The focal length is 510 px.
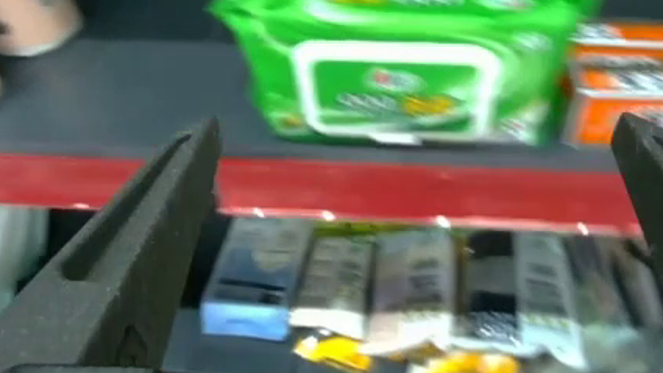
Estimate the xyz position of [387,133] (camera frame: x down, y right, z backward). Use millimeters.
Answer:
(-36, 39, -343)

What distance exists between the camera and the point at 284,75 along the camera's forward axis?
0.325 meters

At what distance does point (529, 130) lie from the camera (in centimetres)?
33.7

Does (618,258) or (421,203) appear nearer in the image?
(421,203)

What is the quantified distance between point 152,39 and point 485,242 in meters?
0.528

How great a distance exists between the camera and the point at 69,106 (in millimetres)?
423

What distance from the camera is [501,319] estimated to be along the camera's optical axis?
0.703m

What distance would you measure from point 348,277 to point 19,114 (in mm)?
487

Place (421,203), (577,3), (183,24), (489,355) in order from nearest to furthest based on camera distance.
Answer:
(577,3), (421,203), (183,24), (489,355)

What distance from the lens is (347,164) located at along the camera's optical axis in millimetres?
354

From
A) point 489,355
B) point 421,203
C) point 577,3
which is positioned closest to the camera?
point 577,3

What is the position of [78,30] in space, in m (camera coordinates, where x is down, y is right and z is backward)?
(-0.150, -0.239, -0.498)

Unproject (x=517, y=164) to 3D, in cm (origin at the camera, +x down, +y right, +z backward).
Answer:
(-1.5, 12.8, -34.2)

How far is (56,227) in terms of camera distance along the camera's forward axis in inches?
35.06

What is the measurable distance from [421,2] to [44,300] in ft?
0.866

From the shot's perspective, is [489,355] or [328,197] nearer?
[328,197]

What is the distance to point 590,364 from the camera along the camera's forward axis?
2.339ft

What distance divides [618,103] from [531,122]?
5.7 cm

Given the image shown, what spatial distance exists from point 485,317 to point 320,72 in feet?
1.689

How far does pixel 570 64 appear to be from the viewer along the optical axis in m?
0.336

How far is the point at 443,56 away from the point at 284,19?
9.6 cm

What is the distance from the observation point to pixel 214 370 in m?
0.739
